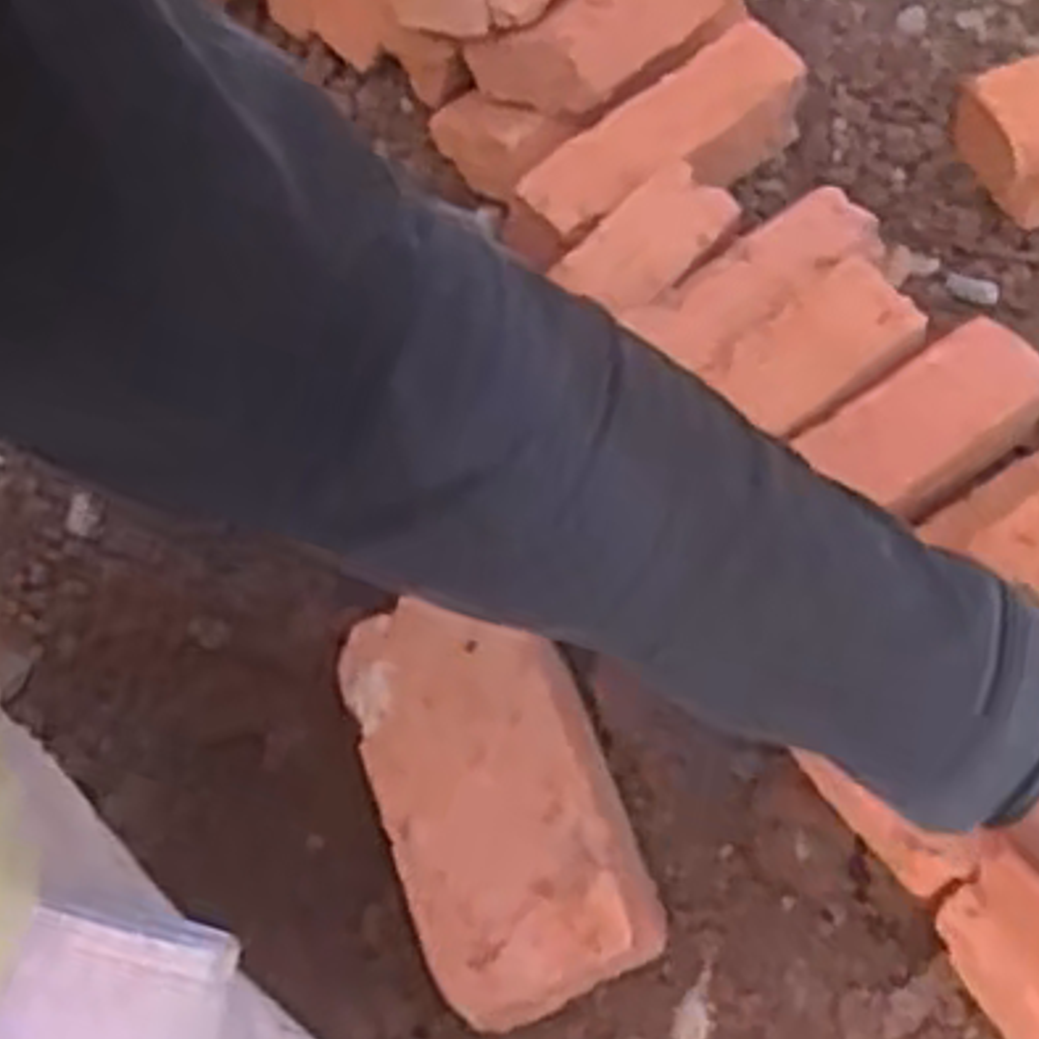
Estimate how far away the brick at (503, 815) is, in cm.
64.2
